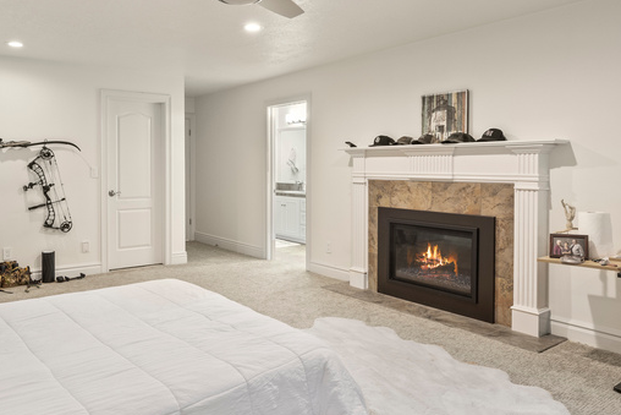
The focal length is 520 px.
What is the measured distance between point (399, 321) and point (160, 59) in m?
3.59

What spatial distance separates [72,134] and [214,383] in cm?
476

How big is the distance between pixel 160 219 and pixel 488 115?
4043 mm

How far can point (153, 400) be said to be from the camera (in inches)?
61.3

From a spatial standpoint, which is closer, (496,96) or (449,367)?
(449,367)

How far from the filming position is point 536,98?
164 inches

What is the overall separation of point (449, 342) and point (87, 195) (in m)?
4.19

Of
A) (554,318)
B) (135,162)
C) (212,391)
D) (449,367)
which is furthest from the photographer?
(135,162)

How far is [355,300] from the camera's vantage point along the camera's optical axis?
496cm

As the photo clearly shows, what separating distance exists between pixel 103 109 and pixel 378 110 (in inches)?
123

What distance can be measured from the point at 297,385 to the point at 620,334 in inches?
113

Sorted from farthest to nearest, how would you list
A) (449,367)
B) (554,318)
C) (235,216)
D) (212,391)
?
(235,216) > (554,318) > (449,367) > (212,391)

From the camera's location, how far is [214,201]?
7976 mm

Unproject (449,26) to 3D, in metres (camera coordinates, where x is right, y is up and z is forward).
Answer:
(1.12, 1.51, 4.41)

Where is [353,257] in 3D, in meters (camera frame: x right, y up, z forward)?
(0.43, -0.53, 5.54)

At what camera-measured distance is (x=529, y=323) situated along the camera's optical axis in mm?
4123

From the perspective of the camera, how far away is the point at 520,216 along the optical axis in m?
4.15

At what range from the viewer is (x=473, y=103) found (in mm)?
4565

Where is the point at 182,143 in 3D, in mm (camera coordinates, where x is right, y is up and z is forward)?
(-1679, 824, 6517)

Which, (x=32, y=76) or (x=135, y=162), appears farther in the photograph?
(x=135, y=162)

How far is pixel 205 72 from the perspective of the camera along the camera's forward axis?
6.20 meters

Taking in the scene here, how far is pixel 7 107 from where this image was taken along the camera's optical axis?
5116mm

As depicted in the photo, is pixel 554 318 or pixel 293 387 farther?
pixel 554 318
